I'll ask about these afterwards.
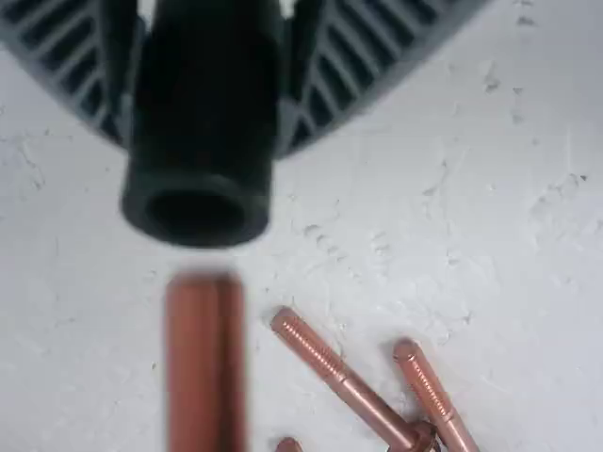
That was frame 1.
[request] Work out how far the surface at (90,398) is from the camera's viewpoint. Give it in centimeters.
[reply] 20.4 cm
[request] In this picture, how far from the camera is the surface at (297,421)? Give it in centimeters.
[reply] 19.8 cm
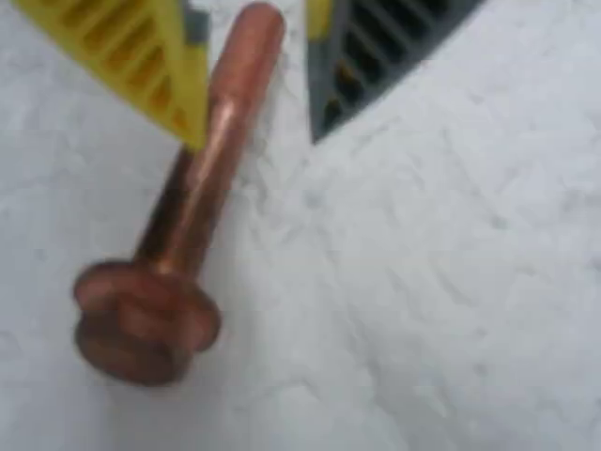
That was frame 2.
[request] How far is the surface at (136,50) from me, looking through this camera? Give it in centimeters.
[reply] 7.2 cm
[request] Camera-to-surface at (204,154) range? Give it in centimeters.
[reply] 10.9 cm
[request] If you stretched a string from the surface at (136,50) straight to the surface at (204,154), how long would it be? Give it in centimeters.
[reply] 3.9 cm
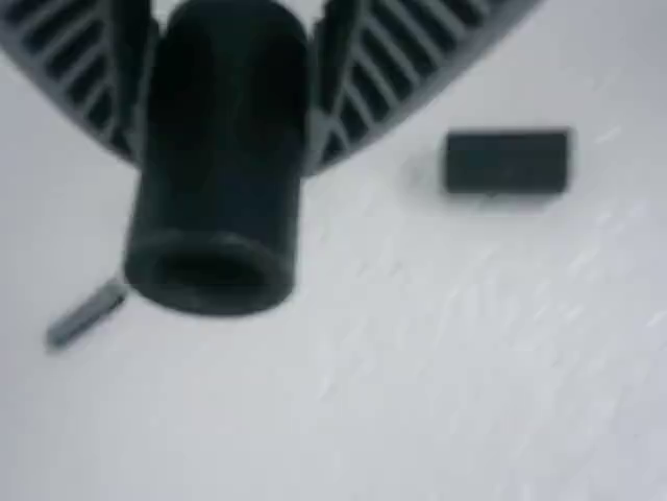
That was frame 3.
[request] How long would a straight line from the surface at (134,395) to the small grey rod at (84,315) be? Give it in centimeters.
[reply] 5.2 cm
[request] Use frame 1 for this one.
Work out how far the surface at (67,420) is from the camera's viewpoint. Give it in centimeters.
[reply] 20.3 cm
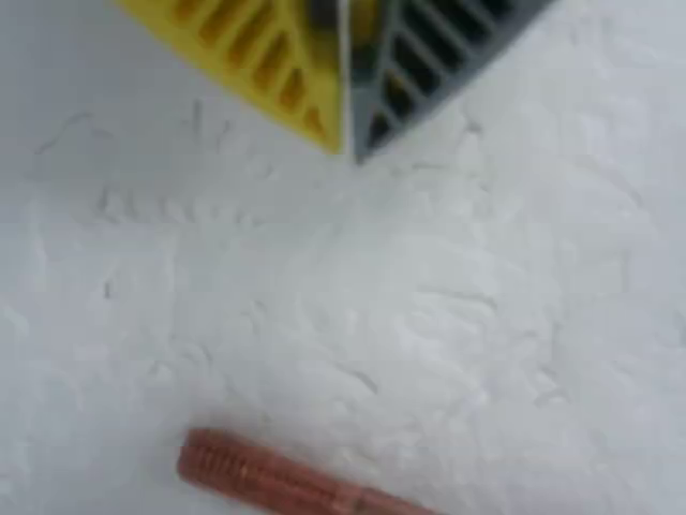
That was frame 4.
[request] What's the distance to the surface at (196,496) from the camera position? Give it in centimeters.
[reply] 13.8 cm
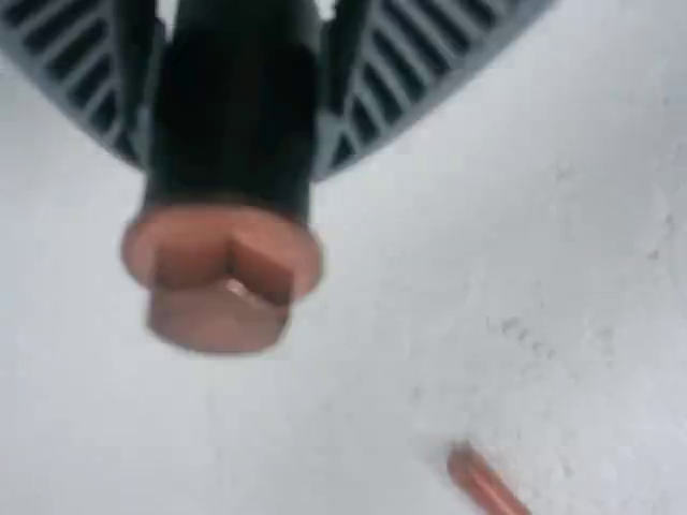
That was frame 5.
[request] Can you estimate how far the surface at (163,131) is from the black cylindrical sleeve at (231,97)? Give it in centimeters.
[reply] 1.6 cm
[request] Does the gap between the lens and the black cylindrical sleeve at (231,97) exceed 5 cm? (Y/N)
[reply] Y
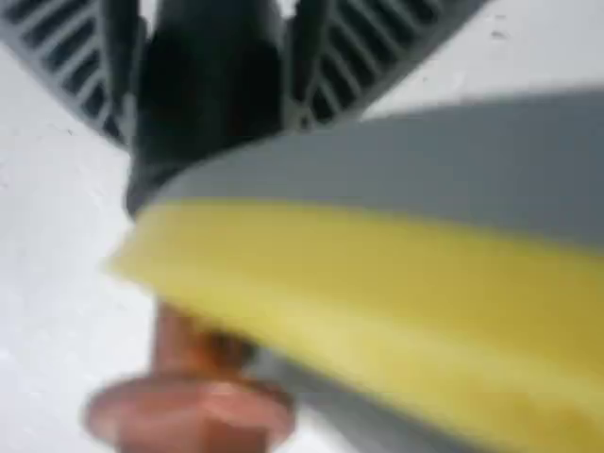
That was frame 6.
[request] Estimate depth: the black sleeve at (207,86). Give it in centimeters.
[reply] 7.9 cm
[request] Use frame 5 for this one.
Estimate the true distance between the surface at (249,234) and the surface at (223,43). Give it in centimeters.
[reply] 4.5 cm
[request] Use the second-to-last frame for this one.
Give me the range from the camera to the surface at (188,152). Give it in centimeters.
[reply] 9.9 cm
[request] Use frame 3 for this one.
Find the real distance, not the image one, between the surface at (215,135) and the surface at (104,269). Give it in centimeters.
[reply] 20.8 cm
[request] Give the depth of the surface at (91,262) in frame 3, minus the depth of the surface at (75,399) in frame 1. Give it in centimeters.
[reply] 4.9 cm
